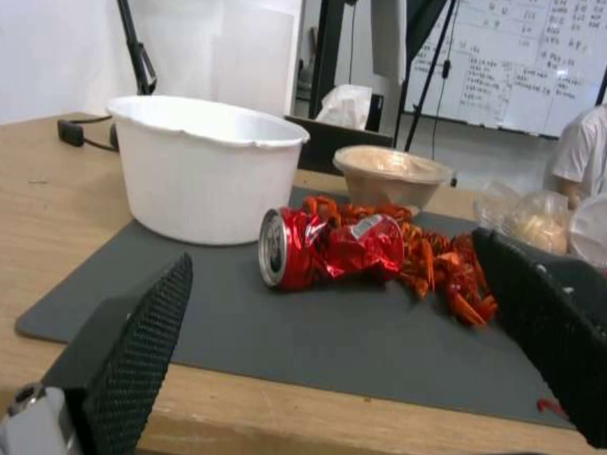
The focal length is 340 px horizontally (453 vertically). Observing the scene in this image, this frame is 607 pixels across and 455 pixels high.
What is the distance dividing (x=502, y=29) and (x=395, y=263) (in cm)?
261.2

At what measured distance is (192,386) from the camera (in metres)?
0.195

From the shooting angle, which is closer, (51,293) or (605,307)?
(605,307)

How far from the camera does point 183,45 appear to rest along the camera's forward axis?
2.400ft

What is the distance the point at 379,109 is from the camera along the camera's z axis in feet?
8.538

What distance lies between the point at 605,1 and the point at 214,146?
310.5cm

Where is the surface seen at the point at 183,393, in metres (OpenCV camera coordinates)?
(-0.068, 0.070, 0.190)

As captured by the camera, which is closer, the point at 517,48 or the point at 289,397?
the point at 289,397

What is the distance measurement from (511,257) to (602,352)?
0.096ft

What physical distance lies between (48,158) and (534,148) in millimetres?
3183

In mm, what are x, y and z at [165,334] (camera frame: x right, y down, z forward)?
(-39, 23, 95)

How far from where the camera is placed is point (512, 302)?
10.0cm

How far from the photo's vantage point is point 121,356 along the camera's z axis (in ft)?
0.240

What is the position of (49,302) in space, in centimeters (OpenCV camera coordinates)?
(-17.9, 4.0, 23.5)

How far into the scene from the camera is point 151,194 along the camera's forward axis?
1.057 feet

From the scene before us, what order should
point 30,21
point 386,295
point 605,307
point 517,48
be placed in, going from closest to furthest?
point 605,307, point 386,295, point 30,21, point 517,48

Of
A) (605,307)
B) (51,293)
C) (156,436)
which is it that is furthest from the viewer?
(51,293)

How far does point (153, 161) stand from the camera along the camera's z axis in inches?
12.10

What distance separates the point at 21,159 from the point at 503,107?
9.231ft

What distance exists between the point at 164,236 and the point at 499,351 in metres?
0.316

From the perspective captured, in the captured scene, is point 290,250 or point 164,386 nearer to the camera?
point 164,386

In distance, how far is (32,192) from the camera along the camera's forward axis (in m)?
0.382

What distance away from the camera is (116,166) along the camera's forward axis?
0.506 meters
